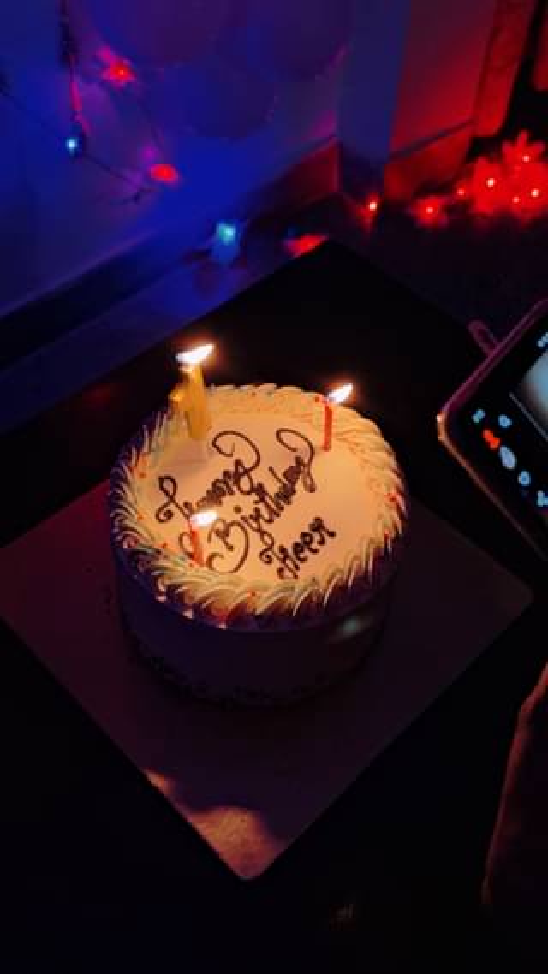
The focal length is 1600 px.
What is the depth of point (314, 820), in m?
1.052
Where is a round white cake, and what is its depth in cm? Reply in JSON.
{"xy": [259, 543], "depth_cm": 105.8}
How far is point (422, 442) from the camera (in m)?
1.262
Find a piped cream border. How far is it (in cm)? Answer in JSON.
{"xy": [235, 587], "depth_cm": 102.1}
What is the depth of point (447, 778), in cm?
108.3
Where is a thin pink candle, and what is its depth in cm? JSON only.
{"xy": [329, 406], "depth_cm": 112.1}
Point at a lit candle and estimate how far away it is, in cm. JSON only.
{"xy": [192, 392], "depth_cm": 107.4}
